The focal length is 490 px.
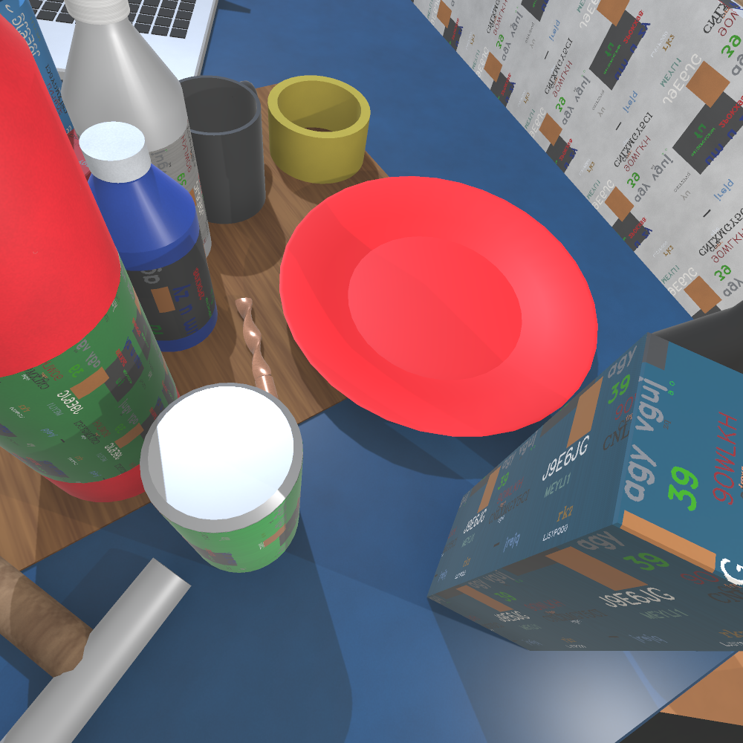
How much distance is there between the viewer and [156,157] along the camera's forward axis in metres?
0.301

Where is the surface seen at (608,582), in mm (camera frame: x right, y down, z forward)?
(77, 68, 158)

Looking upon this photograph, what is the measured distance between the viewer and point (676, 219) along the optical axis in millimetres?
589

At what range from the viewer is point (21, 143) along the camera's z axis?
12.6 cm

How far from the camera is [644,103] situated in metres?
0.580

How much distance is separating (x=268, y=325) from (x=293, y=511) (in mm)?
176

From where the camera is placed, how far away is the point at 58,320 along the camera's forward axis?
0.165 metres

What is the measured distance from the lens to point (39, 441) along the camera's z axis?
0.696ft

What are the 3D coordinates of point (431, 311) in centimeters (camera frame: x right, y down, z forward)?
(4.9, -4.9, 40.2)

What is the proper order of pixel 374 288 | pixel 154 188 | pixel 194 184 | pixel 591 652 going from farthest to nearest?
pixel 374 288
pixel 194 184
pixel 591 652
pixel 154 188

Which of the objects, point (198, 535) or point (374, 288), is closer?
point (198, 535)

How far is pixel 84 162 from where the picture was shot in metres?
0.368

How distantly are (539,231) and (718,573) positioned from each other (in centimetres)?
36.8

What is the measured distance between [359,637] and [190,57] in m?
0.568

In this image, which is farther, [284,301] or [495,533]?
[284,301]

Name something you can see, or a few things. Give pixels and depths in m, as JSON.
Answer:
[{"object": "box", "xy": [613, 516], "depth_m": 0.128}, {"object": "bottle", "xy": [152, 234], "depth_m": 0.266}]

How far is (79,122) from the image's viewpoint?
279 mm

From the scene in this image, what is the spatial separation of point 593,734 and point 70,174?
0.366m
